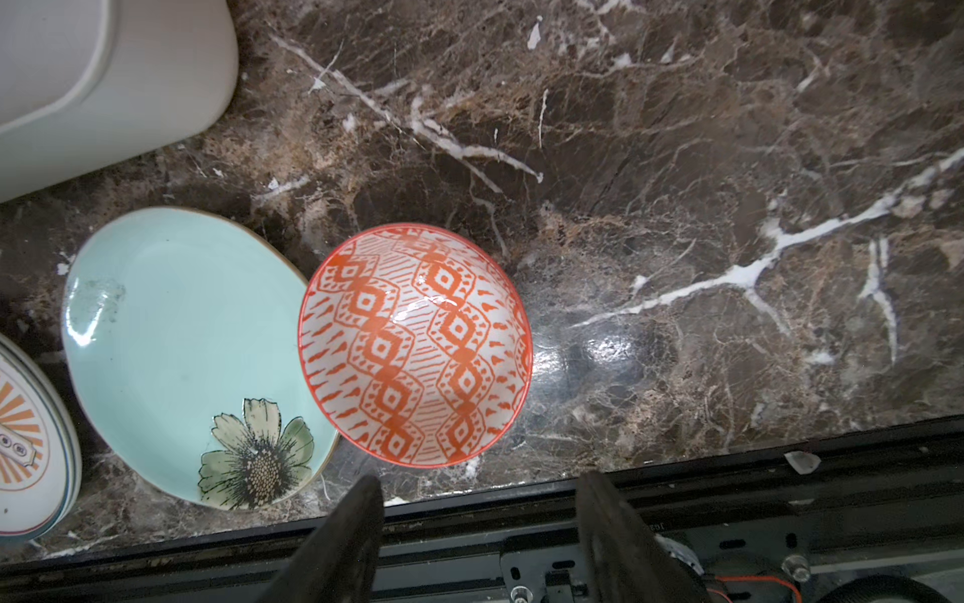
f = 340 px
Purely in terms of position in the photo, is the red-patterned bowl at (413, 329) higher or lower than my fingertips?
higher
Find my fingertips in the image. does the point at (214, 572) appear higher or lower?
lower
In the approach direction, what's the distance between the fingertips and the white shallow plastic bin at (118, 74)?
about 10.0 centimetres
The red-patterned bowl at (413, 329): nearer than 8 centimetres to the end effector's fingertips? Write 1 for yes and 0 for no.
0
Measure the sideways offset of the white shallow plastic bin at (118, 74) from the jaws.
left: 14.5 centimetres
